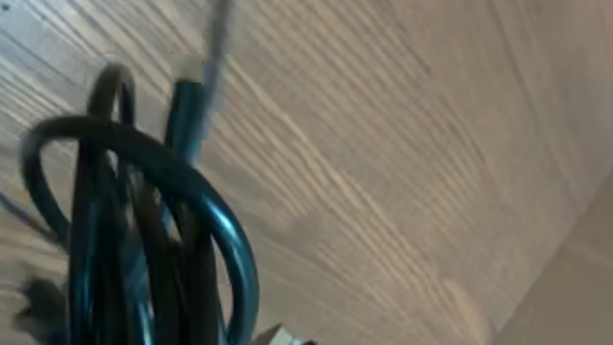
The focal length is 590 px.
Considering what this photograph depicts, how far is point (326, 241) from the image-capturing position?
20.87 inches

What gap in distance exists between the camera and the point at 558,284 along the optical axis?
2.948 feet

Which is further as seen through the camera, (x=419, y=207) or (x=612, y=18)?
(x=612, y=18)

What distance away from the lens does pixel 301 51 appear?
0.425 metres

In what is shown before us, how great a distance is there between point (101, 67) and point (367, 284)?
0.375 meters

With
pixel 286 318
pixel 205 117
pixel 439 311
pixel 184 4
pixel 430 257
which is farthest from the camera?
pixel 439 311

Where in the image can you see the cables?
[164, 223]

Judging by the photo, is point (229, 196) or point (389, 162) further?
point (389, 162)

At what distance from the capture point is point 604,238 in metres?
0.903

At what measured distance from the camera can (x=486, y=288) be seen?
0.807m

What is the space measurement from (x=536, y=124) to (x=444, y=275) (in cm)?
20.0

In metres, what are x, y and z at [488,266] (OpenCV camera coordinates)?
(0.226, 0.121, 0.786)

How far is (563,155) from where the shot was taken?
806 millimetres

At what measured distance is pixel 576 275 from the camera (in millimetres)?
895

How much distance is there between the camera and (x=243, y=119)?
41.1 centimetres

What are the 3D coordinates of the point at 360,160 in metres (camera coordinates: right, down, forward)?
(0.044, -0.010, 0.521)

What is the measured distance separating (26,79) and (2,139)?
3.5 centimetres

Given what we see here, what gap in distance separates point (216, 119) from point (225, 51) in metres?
0.046
